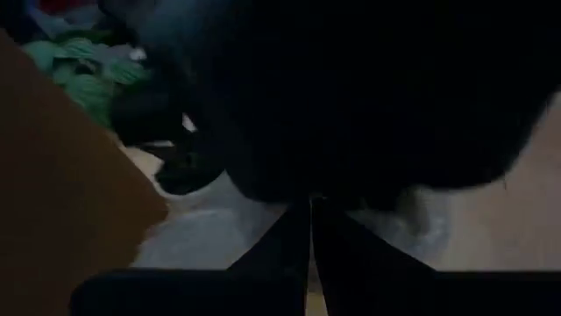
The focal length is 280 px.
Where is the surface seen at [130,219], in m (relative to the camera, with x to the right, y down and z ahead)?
(-0.134, 0.052, 0.248)

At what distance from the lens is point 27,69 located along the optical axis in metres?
0.18

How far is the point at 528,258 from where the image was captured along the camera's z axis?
0.19 m

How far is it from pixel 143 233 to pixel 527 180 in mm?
331

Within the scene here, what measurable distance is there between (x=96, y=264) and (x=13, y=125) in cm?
10.8

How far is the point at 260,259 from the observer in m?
0.06

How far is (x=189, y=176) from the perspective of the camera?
213 mm

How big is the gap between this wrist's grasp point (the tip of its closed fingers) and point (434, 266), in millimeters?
146

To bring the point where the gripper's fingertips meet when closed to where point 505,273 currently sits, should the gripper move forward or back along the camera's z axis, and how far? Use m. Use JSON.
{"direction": "back", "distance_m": 0.075}

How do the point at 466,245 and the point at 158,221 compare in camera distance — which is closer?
the point at 466,245

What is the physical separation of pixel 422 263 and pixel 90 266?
0.23 m

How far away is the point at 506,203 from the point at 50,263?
12.68 inches

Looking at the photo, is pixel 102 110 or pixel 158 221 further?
pixel 102 110

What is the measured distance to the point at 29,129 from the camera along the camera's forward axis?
17.5 cm

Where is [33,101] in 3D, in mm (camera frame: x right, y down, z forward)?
(-160, -38, 180)

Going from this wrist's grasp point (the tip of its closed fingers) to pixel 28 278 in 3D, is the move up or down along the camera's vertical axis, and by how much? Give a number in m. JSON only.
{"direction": "down", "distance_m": 0.049}

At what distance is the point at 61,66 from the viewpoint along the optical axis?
0.40m

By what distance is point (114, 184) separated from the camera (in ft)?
0.77

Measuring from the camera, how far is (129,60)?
0.43m

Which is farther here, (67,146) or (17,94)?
(67,146)

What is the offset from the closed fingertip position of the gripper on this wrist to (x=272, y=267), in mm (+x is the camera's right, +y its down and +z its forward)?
(-12, 3, -52)

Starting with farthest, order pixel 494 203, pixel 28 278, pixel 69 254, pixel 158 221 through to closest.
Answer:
pixel 158 221
pixel 494 203
pixel 69 254
pixel 28 278

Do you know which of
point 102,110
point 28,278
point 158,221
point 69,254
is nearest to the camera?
point 28,278

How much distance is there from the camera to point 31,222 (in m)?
0.17

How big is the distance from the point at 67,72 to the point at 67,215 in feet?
1.03

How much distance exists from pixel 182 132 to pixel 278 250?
0.07m

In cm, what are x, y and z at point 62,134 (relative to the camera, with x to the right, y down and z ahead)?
(-15.4, -1.8, 19.7)
